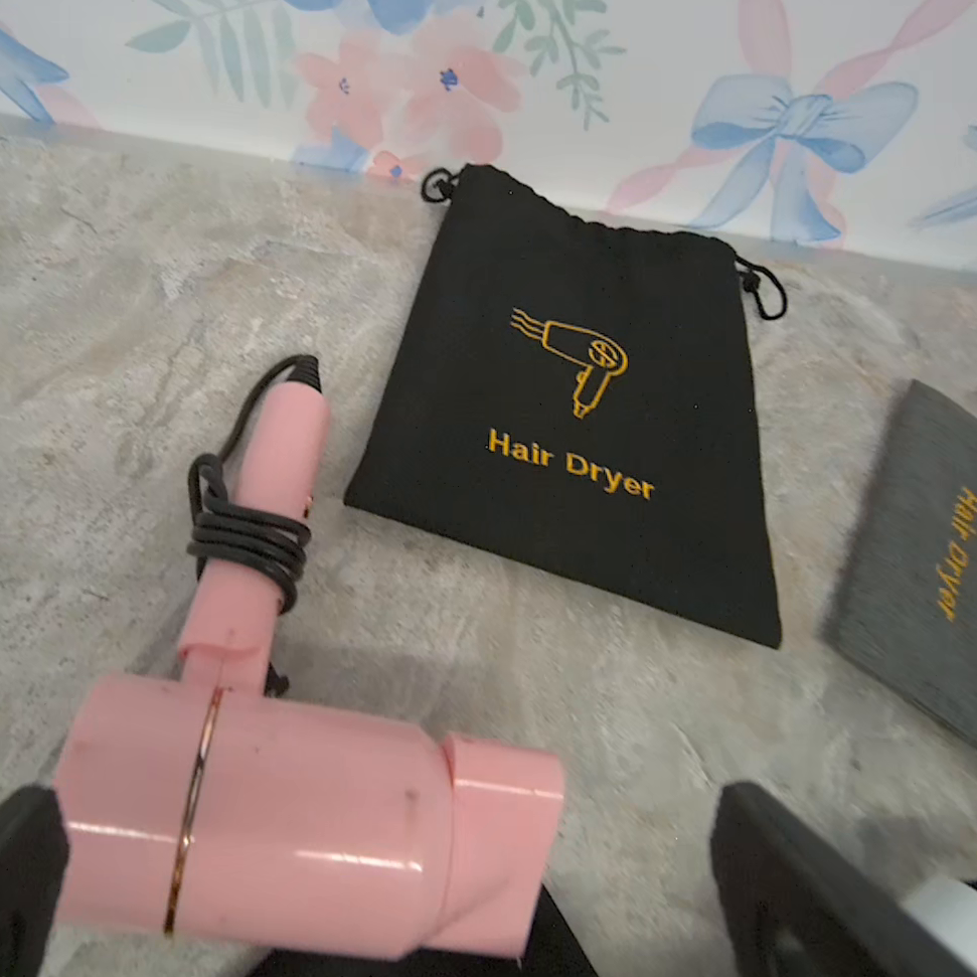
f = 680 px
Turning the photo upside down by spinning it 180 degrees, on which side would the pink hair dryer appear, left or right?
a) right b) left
a
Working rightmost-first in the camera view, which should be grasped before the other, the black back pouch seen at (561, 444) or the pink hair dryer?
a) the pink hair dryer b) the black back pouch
b
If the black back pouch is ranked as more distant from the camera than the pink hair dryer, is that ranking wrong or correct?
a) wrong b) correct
b
